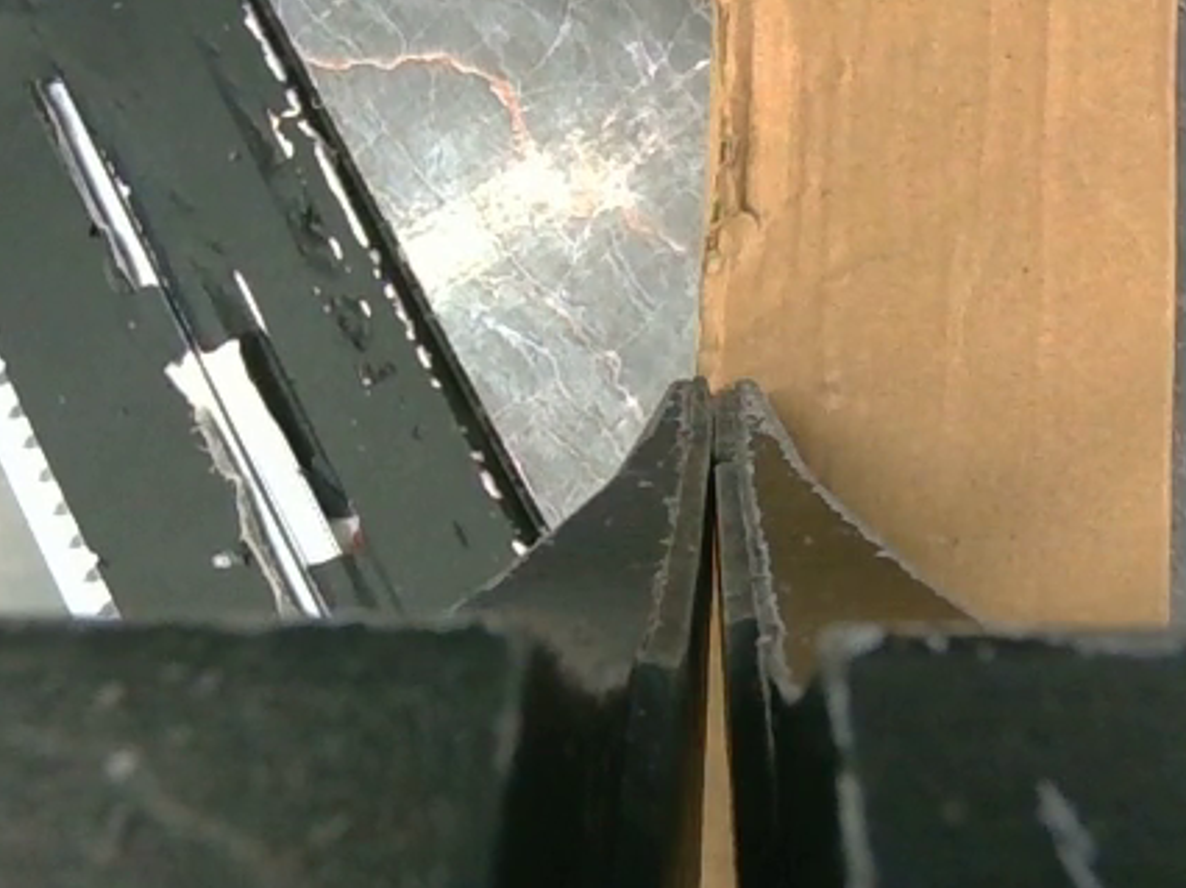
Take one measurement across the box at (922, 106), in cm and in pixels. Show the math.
True size ≈ 5.8 cm
Edges: (713, 104), (1176, 110)
Size in the image = √((1176 - 713)² + (110 - 104)²) = 463 px
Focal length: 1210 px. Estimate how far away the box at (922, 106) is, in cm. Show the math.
Distance from the camera = focal length × true size / size in the image = 1210 × 5.8 / 463 = 15.2 cm
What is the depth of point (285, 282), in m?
0.35
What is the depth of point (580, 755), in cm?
4.4
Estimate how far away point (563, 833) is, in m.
0.04
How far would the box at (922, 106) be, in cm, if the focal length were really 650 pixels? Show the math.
Distance from the camera = focal length × true size / size in the image = 650 × 5.8 / 463 = 8.1 cm
